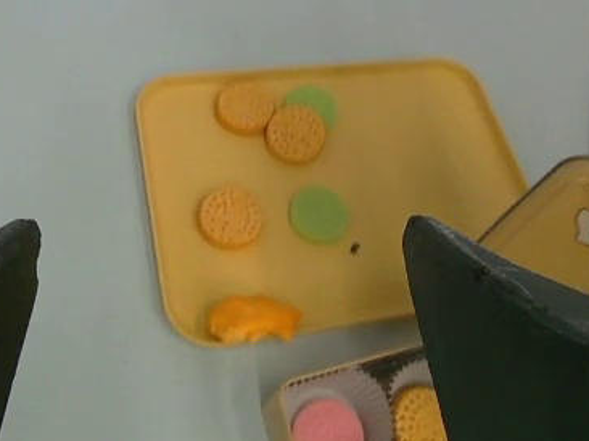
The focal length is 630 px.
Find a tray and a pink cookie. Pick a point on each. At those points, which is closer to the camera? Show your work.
Tray: pixel (417, 145), depth: about 52.5 cm
Pink cookie: pixel (327, 427), depth: about 38.9 cm
Compare the depths: 38.9 < 52.5
Closer: pink cookie
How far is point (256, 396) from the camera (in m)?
0.410
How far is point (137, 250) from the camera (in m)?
0.447
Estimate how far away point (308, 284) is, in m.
0.450
